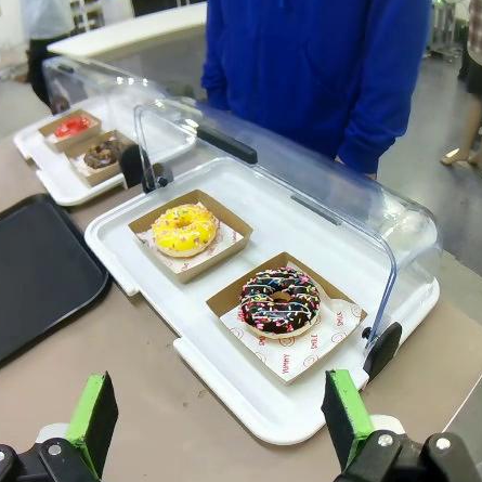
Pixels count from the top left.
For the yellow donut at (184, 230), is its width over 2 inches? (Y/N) Y
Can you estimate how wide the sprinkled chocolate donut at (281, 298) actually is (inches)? 3.6 inches
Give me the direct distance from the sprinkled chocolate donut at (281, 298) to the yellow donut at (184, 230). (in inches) 7.1 inches
